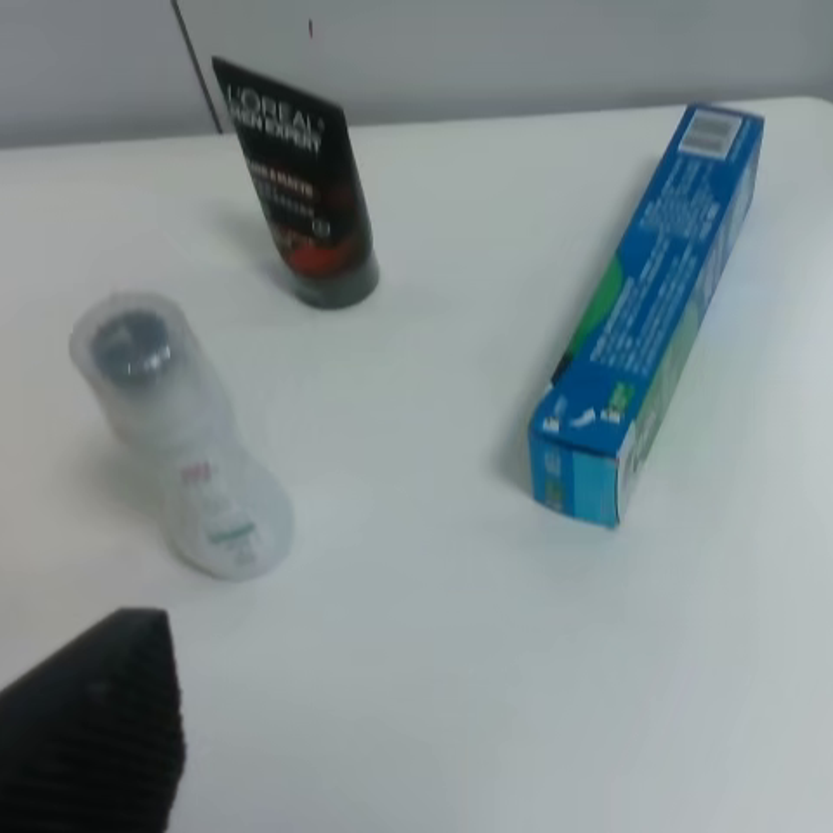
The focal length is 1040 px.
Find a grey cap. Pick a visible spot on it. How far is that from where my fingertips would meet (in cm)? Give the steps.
Where the fingertips would meet: at (581, 691), depth ≈ 12.0 cm
Grey cap: at (136, 346), depth ≈ 34.4 cm
Ahead = object depth − fingertip depth = 34.4 − 12.0 = 22.4 cm
Right of the fingertips ≈ -13.7 cm
Down from the fingertips ≈ -5.6 cm
Distance = √(ahead² + right² + down²) = √(22.4² + (-13.7)² + (-5.6)²) = 26.8 cm
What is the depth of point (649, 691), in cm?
42.8
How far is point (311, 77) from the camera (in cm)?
63.8
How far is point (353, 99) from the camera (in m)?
0.654
